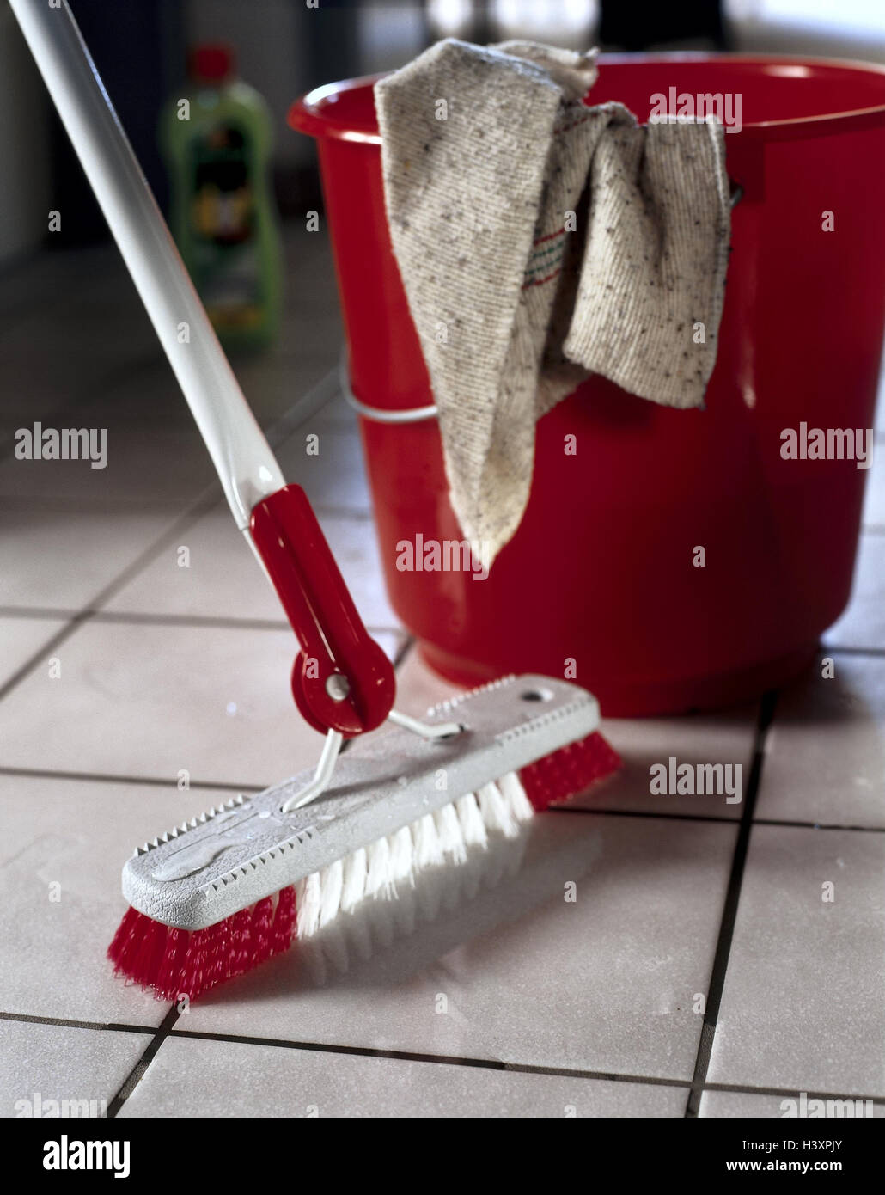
Q1. Whats the length of the white floor tile @ 369,1088
Give it in cm. Return JSON.
A1. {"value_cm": 20}

Q2. Which is at a greater distance from the camera, the white floor tile @ 369,1088 or the green detergent bottle? Return JSON.
A2. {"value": "green detergent bottle"}

Q3. How wide does the hand have to open to take the green detergent bottle? Give it in cm. Return JSON.
A3. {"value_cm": 8}

Q4. Tell me the distance from the camera to the brush head. Give it in cm. Return JSON.
A4. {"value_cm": 90}

Q5. Give me a length estimate for the green detergent bottle. Give it in cm. Return JSON.
A5. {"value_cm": 25}

Q6. Distance of the white floor tile @ 369,1088 relative to the brush head @ 352,834? Give it in cm. Return JSON.
A6. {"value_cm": 12}

